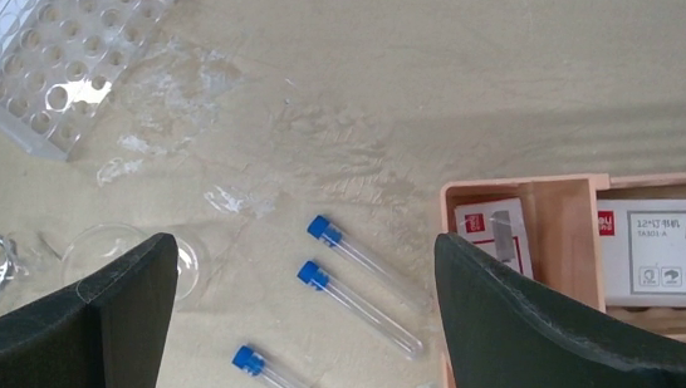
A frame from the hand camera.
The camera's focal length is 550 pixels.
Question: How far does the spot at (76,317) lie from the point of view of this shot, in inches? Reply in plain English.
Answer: From the viewpoint of this photo, the spot at (76,317) is 3.4 in away.

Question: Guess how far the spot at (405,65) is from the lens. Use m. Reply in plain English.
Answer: The camera is separated from the spot at (405,65) by 0.334 m.

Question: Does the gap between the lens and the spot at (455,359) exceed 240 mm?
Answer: Nope.

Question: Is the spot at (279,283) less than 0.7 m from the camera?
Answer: Yep.

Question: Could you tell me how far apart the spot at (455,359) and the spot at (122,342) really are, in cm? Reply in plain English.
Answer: The direct distance between the spot at (455,359) and the spot at (122,342) works out to 7.5 cm.

